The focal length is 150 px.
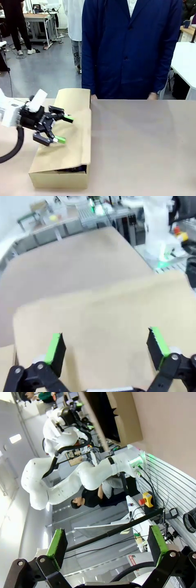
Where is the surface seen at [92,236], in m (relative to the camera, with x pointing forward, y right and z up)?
(0.674, -0.024, 0.277)

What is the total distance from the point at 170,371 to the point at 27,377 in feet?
0.291

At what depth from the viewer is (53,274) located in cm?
49.3

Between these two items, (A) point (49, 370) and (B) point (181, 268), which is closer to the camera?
(A) point (49, 370)

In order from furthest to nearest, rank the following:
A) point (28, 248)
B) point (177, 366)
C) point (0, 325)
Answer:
point (28, 248) → point (0, 325) → point (177, 366)

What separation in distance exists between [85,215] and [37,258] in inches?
48.76

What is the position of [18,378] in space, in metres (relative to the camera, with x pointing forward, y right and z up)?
(0.071, -0.049, -0.052)

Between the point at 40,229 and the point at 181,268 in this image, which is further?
the point at 40,229

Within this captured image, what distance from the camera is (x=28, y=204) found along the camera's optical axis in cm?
258.5

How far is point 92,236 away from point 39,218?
1441mm

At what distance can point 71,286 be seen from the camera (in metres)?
0.424

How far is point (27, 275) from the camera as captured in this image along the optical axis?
0.536 m

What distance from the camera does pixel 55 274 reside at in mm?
496

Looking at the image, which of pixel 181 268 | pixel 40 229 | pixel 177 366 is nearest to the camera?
pixel 177 366

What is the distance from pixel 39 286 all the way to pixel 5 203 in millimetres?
3331

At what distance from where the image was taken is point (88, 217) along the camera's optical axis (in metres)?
1.502

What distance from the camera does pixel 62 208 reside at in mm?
1693

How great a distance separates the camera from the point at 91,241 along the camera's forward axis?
629 millimetres

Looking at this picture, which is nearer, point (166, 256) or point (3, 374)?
point (3, 374)

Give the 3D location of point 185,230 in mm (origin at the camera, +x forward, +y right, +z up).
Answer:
(759, 550, 402)

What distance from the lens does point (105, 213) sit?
147.0 centimetres

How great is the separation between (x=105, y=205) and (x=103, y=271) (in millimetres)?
1473

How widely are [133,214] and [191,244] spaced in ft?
3.321
